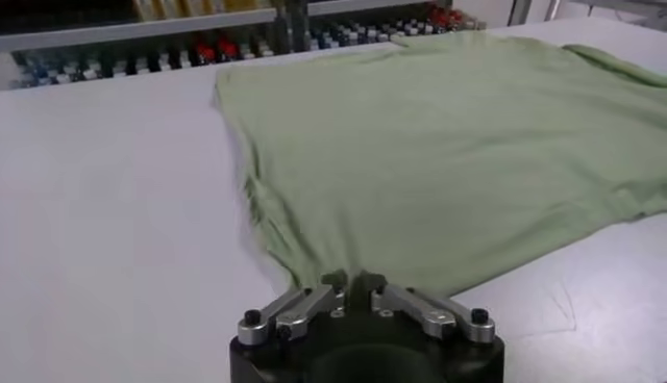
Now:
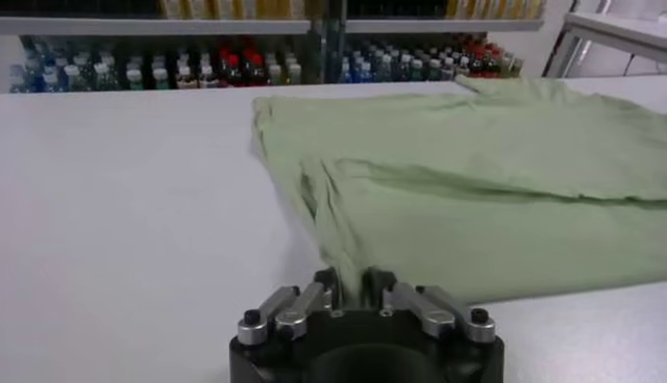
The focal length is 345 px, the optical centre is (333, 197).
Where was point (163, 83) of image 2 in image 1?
hidden
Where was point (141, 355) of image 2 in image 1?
[133, 225]
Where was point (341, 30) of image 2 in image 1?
[304, 13]
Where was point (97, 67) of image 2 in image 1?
[86, 73]
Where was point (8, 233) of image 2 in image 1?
[36, 173]
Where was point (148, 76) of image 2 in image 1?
hidden
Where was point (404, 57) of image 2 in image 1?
[371, 33]
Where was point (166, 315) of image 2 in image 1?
[149, 205]
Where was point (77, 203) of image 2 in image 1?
[81, 152]
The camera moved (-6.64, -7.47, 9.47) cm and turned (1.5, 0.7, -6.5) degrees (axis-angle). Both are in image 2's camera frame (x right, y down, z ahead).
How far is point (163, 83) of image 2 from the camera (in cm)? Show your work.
Match in image 1: hidden, so can't triangulate
Depth ≈ 106.6 cm
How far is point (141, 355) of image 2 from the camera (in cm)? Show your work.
Match in image 1: (133, 225)
Lens distortion: small
With the camera's turn undone = (133, 225) rotated by (-1.5, -0.7, 6.5) degrees = (125, 211)
Parallax in y = 211 − 355 = -144 px
Pixels from centre = 211 − 197 = 14 px
Depth = (focal length × move down − pixels from centre × move ahead) ÷ parallax = (345 × (-7.47) − 14 × 9.47) ÷ (-144) = (-2577.15 − 132.58) ÷ (-144) = -2709.73 ÷ (-144) = 18.8 cm
